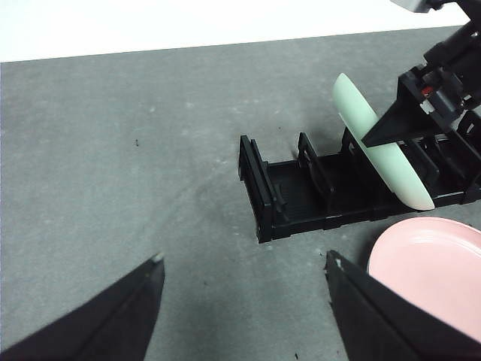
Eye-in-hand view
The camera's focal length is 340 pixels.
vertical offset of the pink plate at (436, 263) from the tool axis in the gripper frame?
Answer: Down by 17.1 centimeters
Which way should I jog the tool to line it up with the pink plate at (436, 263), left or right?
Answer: Right
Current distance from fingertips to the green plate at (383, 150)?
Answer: Roughly 26.9 centimeters
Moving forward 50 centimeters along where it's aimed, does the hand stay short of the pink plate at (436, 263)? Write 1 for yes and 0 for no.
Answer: 0
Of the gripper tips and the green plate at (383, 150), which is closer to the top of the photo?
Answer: The green plate at (383, 150)
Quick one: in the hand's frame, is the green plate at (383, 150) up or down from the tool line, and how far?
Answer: Down by 2.2 centimeters
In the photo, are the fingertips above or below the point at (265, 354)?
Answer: Above
